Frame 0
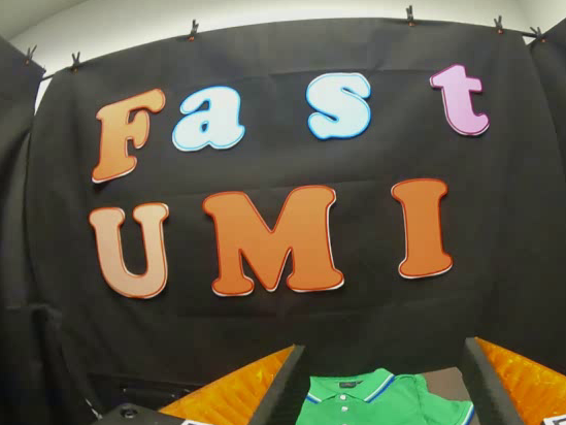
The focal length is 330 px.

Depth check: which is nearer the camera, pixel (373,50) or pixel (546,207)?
pixel (546,207)
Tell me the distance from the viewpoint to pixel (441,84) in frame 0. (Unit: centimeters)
approximately 105.5 centimeters
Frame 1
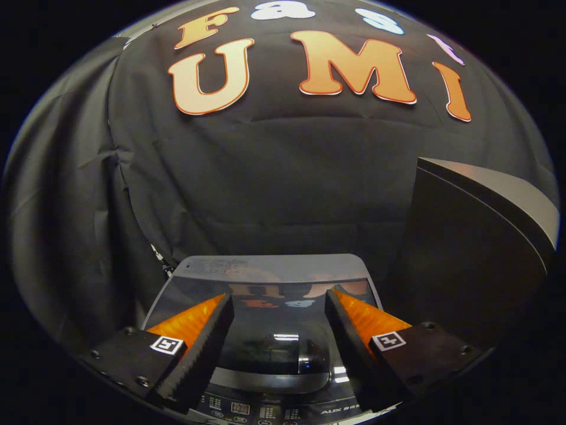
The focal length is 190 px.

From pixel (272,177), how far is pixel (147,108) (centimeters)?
approximately 58.7 centimeters
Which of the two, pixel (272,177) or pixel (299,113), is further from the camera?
pixel (272,177)
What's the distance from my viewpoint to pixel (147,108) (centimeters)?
approximately 46.1 centimeters
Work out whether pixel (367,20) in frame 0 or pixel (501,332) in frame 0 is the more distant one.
pixel (367,20) in frame 0
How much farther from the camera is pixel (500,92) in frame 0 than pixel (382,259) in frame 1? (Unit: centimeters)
36.9 centimeters
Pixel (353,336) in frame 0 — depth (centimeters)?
approximately 95.8 centimeters
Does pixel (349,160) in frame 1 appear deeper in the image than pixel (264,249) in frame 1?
no
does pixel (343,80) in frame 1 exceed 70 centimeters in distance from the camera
no
